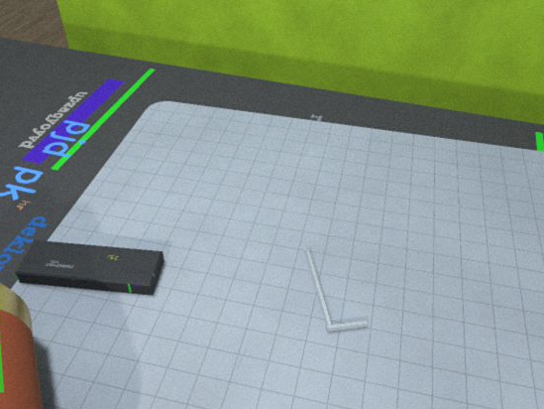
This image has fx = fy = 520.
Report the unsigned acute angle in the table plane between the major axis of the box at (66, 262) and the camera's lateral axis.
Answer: 6 deg.
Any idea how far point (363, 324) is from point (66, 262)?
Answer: 15.6 centimetres.
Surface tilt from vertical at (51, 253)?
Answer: 90 deg.
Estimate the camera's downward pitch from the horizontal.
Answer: 41 deg.
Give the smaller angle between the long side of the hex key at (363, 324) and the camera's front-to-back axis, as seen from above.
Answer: 11 deg.
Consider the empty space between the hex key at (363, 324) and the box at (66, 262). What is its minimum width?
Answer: 7.8 centimetres.
